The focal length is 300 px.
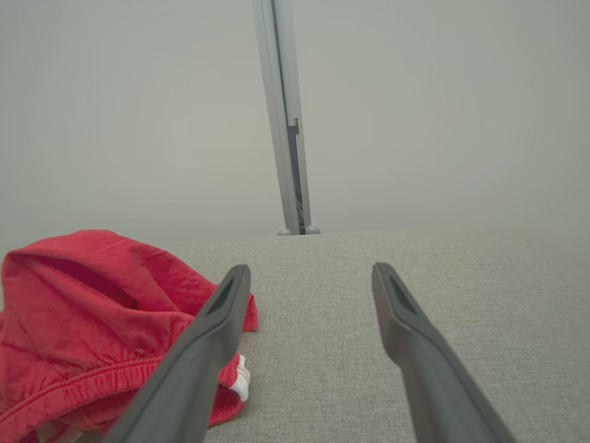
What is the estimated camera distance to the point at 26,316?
0.154 m

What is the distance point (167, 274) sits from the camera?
0.217 m

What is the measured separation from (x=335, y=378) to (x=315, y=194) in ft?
1.843

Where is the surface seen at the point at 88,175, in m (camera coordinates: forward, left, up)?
(0.766, 0.508, 0.111)

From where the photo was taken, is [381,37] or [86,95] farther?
[86,95]

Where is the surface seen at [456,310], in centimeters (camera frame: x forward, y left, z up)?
(27.3, -15.2, -8.4)

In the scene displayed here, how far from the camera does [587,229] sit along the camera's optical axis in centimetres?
70.3

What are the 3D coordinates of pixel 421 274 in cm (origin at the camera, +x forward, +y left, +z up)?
(33.2, -14.2, -6.0)

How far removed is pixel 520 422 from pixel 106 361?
0.256m

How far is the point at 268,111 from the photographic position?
676 millimetres

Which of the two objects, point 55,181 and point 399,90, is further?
point 55,181

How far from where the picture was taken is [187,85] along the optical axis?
667 mm

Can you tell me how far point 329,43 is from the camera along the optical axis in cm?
61.7

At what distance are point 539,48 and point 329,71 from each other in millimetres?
409

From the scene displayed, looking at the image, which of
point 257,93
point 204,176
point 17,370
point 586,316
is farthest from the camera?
point 204,176

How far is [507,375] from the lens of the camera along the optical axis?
206mm

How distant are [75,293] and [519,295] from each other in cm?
36.4

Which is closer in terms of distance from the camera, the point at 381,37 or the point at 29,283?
the point at 29,283

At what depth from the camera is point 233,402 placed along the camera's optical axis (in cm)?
19.5

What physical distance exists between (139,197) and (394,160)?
0.630m

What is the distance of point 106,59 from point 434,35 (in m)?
0.662

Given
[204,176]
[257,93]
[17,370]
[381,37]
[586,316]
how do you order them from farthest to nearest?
[204,176], [257,93], [381,37], [586,316], [17,370]

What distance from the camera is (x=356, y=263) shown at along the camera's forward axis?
36.8 centimetres
